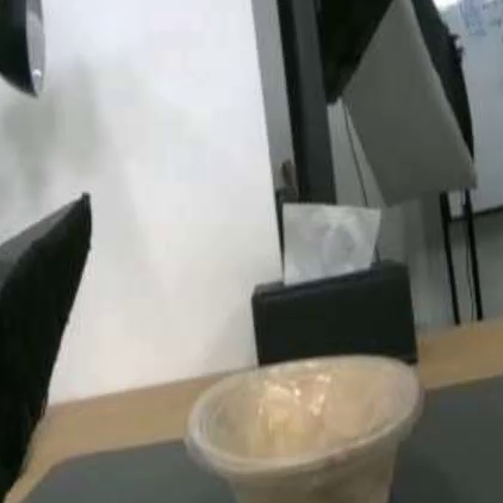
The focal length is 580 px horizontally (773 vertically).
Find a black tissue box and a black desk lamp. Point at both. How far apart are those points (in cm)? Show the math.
Black tissue box: pixel (358, 312), depth ≈ 70.4 cm
Black desk lamp: pixel (0, 32), depth ≈ 71.8 cm
Offset across the image ≈ 51.4 cm
Depth offset = 71.8 - 70.4 = 1.4 cm
Total distance = √(offset across the image² + depth offset²) = √(51.4² + 1.4²) = 51.4 cm
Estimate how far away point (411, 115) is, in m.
2.028
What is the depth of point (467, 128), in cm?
201.4
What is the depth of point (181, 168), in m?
0.911
